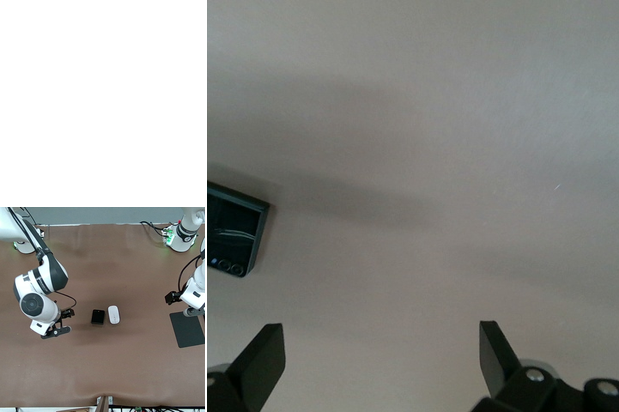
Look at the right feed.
Operator: The phone at pixel (223,227) sits on which side of the fingers, left or right? Tell me briefly.
Robot: From what I can see, left.
Operator: By how much should the gripper move forward to bring its tips level with the phone at pixel (223,227)? Report lengths in mm. Tell me briefly.
Robot: Approximately 158 mm.
Operator: camera image wise should i go up or down to be aiming at the phone at pixel (223,227)
Tell me briefly.
Robot: Up, in the camera frame.
